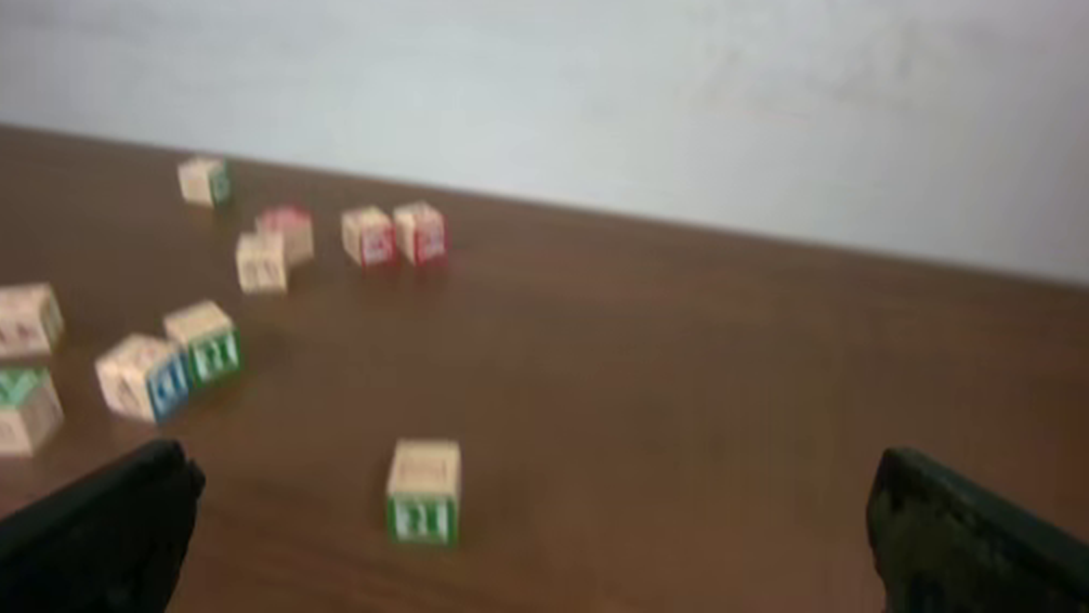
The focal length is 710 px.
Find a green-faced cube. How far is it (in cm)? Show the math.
Location: (427, 464)
Edge pixels: (421, 541), (426, 440)
Apparent span = sqrt((426 - 421)^2 + (541 - 440)^2) = 101 px
Real span: about 4.4 cm
Depth = focal length * real span / apparent span = 710 * 4.4 / 101 = 30.9 cm
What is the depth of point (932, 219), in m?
0.58
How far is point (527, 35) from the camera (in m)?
0.60
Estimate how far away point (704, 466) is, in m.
0.37
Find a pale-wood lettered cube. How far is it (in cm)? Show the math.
Location: (7, 408)
Edge pixels: (7, 369), (7, 453)
Apparent span = 453 - 369 = 84 px
Real span: about 4.2 cm
Depth = focal length * real span / apparent span = 710 * 4.2 / 84 = 35.5 cm
